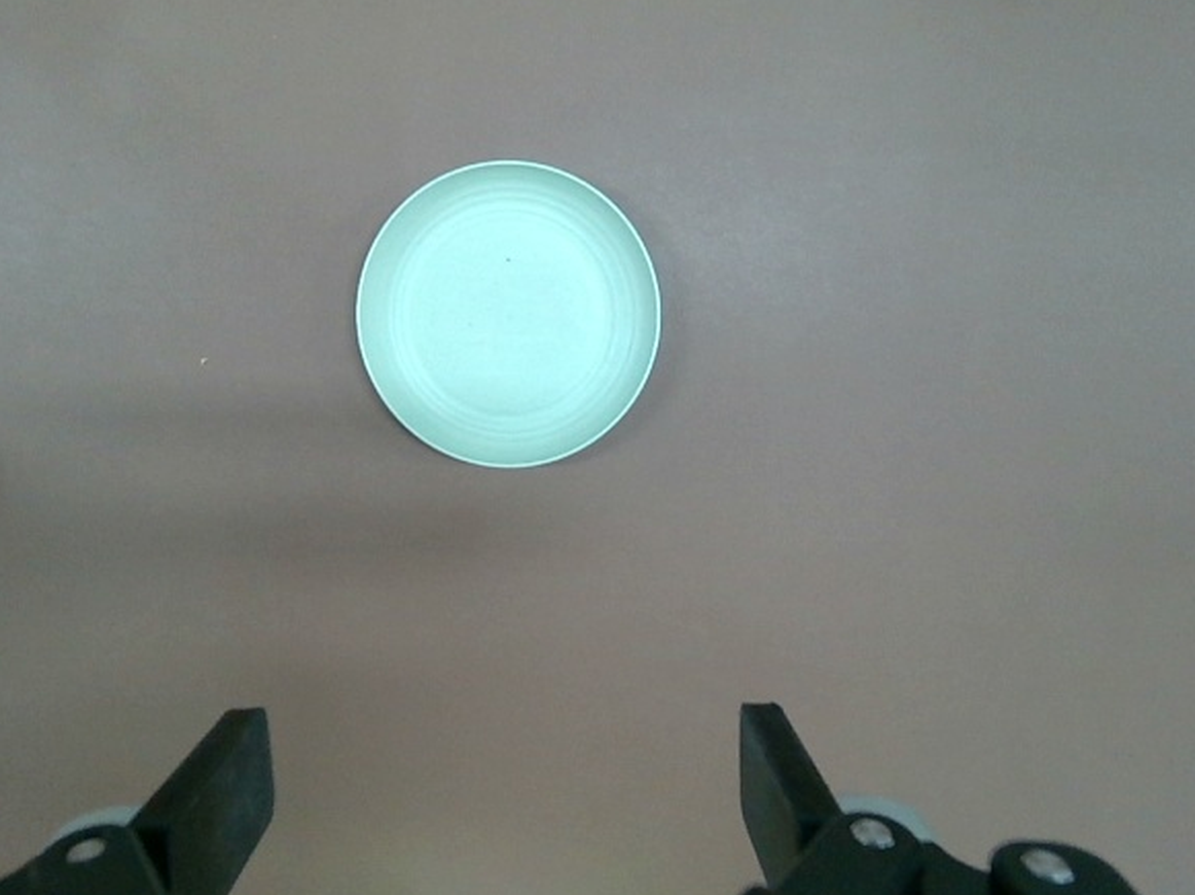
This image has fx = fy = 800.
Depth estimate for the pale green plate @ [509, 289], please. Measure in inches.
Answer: The pale green plate @ [509, 289] sits about 24.0 inches away.
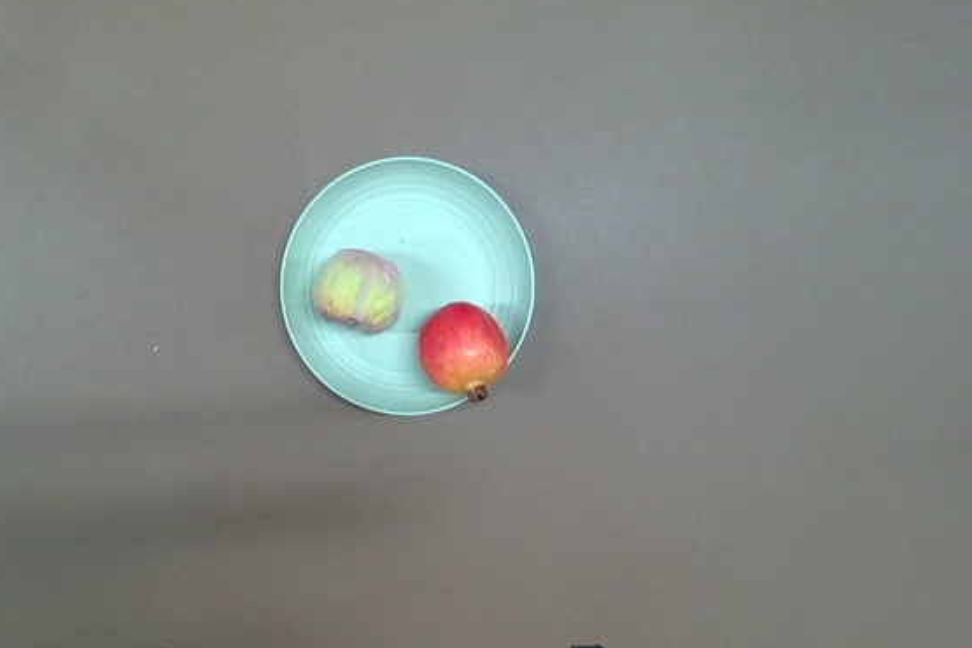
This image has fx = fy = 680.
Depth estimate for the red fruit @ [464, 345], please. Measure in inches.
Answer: The red fruit @ [464, 345] sits about 22.1 inches away.
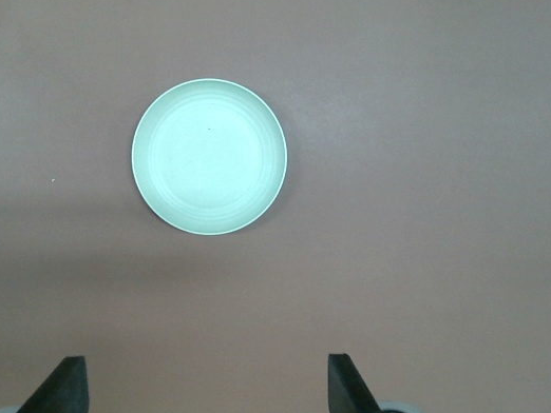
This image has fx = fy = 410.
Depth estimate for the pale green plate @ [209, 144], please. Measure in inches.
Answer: The pale green plate @ [209, 144] sits about 24.1 inches away.
